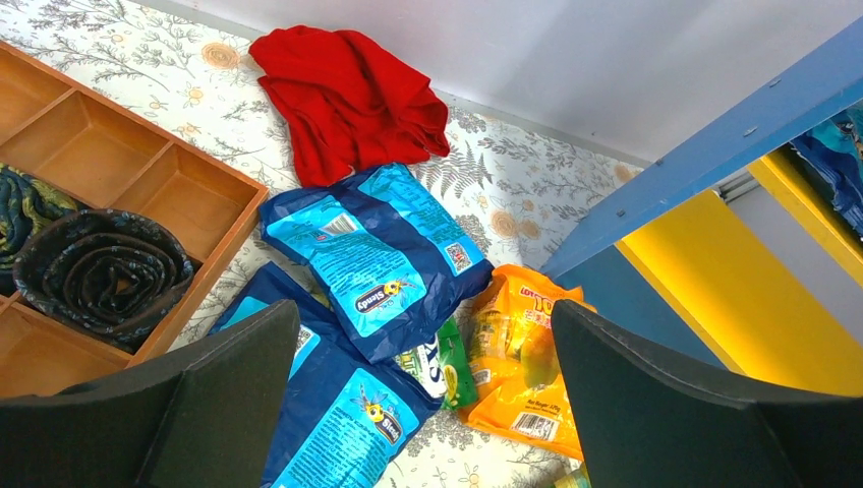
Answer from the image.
Question: Give the straight-line distance between the red cloth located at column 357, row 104 and the tool tip.
Answer: 0.385m.

Question: fingertips to the orange candy bag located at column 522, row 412 under 0.1m? Write 1 for yes and 0 for no.
Answer: 0

